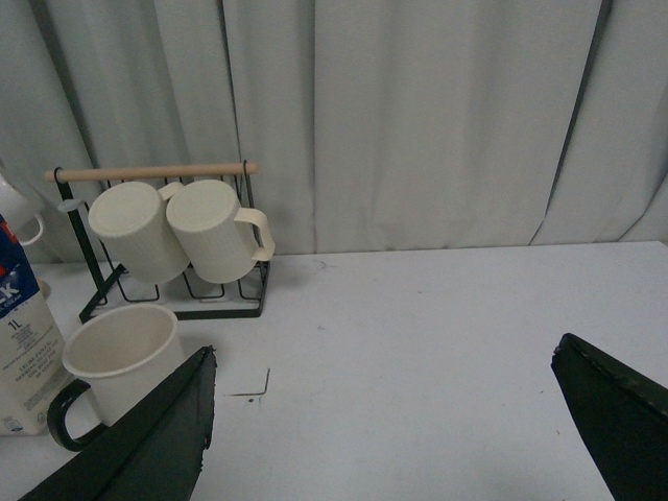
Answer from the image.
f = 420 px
depth of pixel (591, 103): 50.9 cm
depth of pixel (597, 330): 49.5 cm
depth of pixel (538, 341): 47.9 cm
